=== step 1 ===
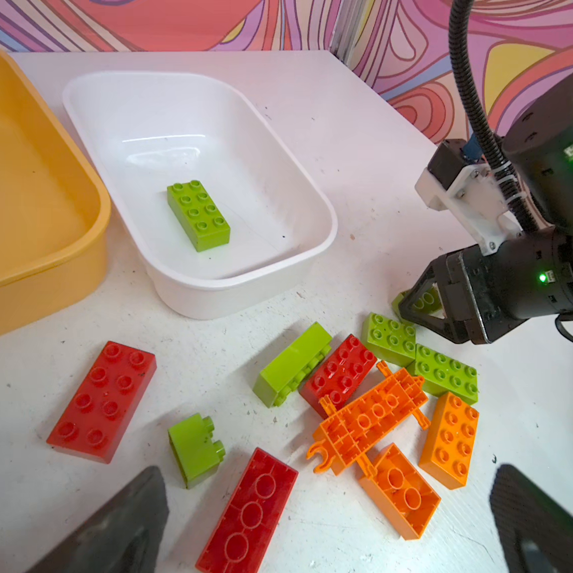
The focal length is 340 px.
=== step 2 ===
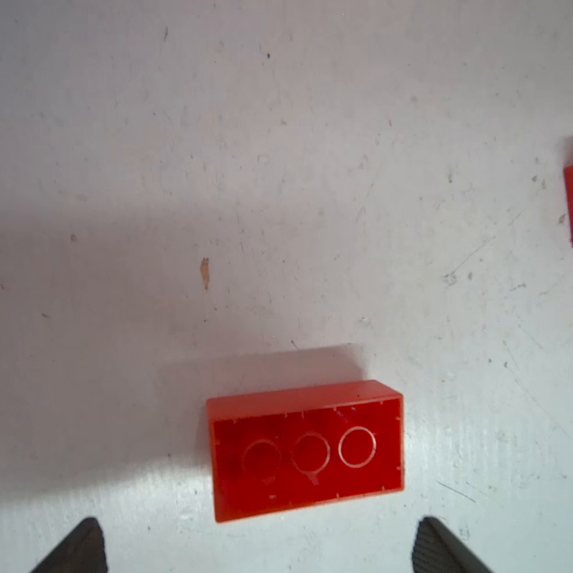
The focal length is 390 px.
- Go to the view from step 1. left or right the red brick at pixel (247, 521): Left.
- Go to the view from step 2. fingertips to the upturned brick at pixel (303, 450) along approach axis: 0.034 meters.
